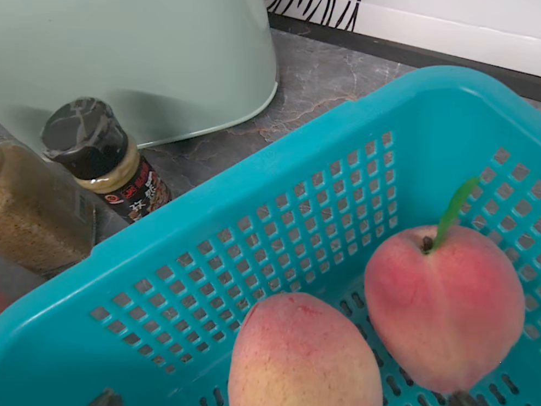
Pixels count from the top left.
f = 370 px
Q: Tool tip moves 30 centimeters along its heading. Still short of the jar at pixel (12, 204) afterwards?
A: No.
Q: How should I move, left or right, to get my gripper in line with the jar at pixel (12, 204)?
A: To bring the tool in line with the jar at pixel (12, 204), nudge it left.
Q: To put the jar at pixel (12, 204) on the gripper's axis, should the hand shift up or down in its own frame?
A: To aim directly at the jar at pixel (12, 204), the end effector must shift, in its own frame, down.
